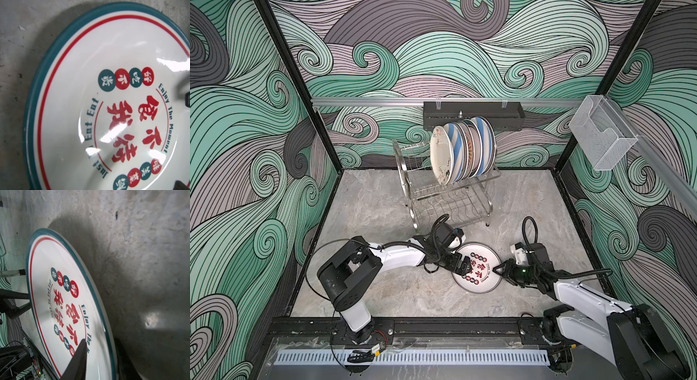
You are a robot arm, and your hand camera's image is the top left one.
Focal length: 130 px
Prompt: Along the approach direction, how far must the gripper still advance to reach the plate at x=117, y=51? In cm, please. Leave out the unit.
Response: 6.6

